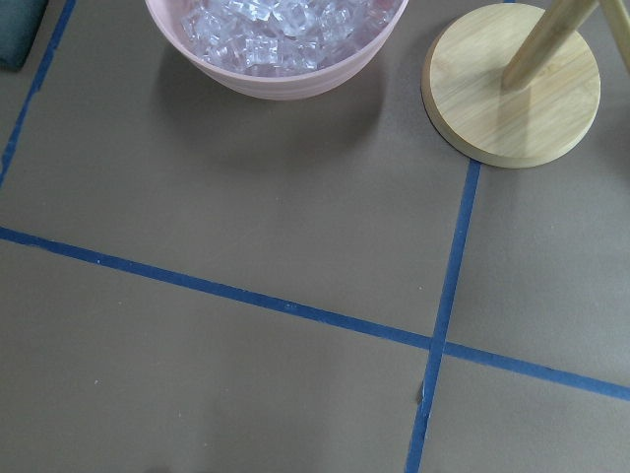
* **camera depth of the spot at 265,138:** 39 cm
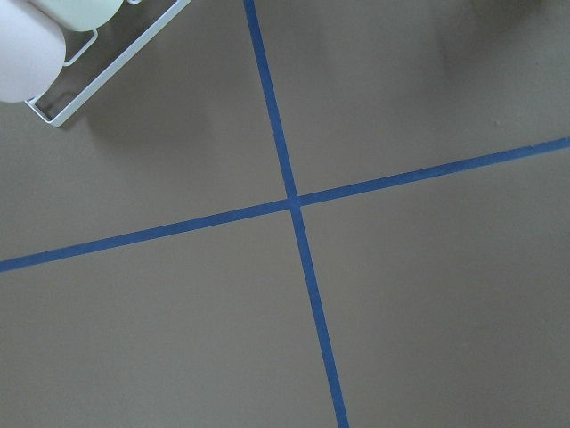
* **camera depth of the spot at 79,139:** 39 cm
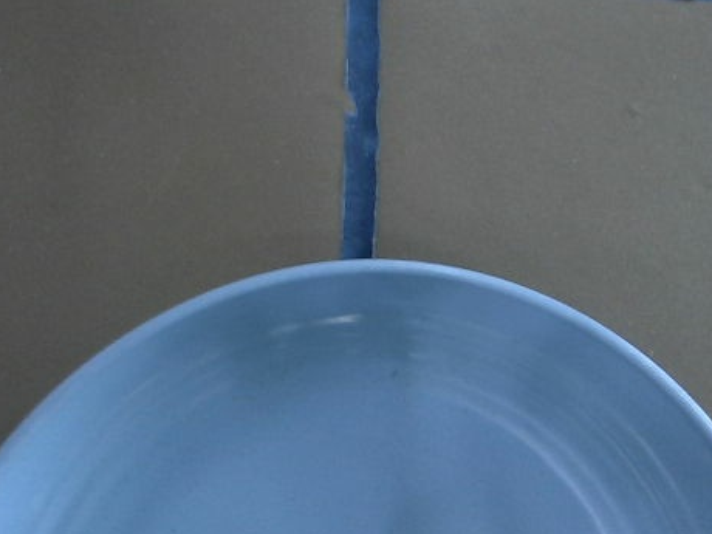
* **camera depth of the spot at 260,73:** 20 cm
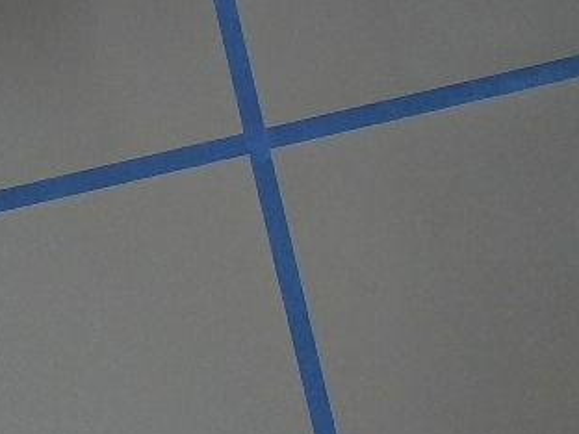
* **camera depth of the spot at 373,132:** 40 cm
